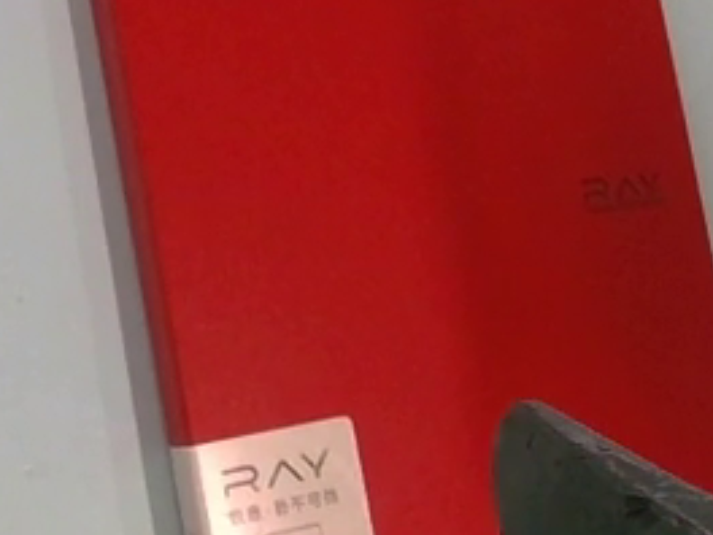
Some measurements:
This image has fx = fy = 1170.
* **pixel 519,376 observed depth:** 43 cm
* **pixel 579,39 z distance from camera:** 47 cm
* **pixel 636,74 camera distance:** 48 cm
